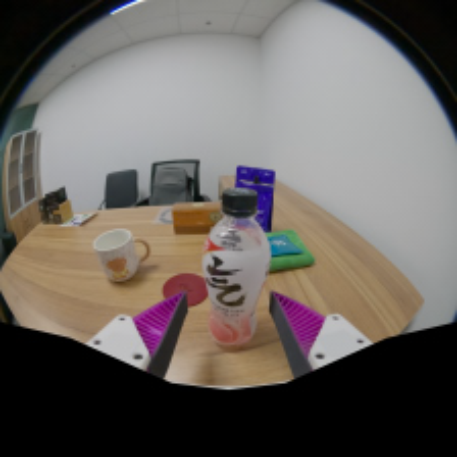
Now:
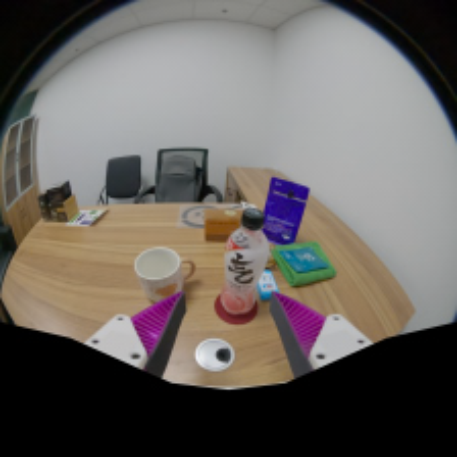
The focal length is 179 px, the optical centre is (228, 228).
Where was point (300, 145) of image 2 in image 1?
[288, 147]
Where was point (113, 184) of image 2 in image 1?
[111, 197]
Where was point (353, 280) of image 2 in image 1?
[339, 268]
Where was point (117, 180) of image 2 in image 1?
[115, 193]
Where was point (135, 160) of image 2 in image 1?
[131, 173]
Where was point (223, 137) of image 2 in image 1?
[215, 148]
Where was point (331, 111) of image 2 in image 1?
[312, 106]
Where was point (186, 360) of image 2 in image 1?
hidden
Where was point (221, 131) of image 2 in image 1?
[213, 143]
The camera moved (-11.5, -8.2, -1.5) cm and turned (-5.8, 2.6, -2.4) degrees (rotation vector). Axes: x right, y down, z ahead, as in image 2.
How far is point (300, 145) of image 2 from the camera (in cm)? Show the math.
Same point in image 1: (288, 147)
Lens distortion: too large to triangulate
Depth ≈ 111.3 cm
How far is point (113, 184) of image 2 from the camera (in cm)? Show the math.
Same point in image 1: (111, 197)
Lens distortion: too large to triangulate
Depth ≈ 136.7 cm
